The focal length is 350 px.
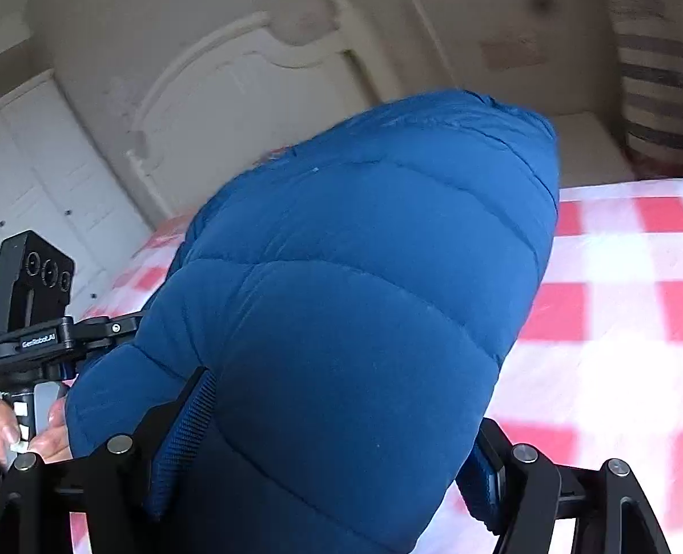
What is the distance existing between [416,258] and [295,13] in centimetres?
116.8

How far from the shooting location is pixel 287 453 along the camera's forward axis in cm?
7.5

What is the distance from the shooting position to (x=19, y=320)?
6.53 inches

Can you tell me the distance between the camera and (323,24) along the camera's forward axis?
0.895m

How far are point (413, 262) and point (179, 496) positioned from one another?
89mm

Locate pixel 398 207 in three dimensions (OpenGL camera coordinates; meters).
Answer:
(0.017, 0.021, -0.106)

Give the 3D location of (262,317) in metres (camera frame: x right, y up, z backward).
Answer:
(-0.022, -0.011, -0.098)

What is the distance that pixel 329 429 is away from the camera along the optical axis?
2.99 inches

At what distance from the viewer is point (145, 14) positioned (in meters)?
1.079

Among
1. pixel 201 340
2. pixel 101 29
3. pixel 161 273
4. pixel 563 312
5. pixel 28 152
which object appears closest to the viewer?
pixel 201 340

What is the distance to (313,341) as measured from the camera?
8.8 cm

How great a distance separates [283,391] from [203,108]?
4.967 feet

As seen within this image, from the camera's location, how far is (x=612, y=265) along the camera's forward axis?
0.660ft

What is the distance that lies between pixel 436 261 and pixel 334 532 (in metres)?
0.074

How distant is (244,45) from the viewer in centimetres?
101.7

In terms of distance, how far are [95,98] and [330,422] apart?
243.9 centimetres

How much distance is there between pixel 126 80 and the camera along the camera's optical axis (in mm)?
1399

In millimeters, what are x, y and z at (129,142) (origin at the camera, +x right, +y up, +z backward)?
(-1217, 803, -1706)

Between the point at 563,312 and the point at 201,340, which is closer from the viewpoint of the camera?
the point at 201,340

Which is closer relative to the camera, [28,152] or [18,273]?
[18,273]

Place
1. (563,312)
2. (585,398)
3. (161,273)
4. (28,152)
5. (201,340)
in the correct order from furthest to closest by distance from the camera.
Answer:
(28,152) → (161,273) → (563,312) → (585,398) → (201,340)
